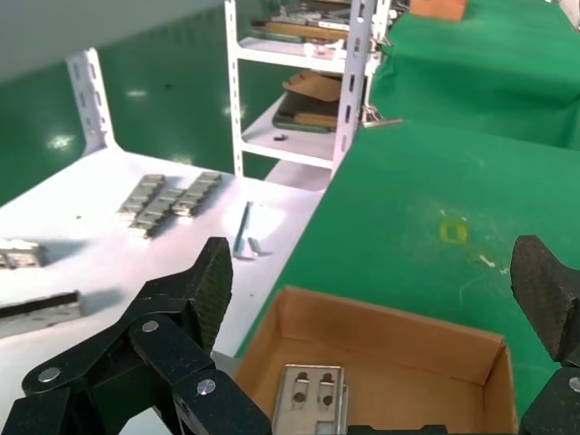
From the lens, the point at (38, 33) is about 14.1 cm away.
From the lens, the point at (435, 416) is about 32.2 cm away.
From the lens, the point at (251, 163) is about 211.7 cm away.
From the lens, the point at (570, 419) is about 7.3 cm away.
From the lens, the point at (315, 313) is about 36.0 cm away.
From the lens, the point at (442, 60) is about 113.9 cm away.
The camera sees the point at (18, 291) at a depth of 57.1 cm.
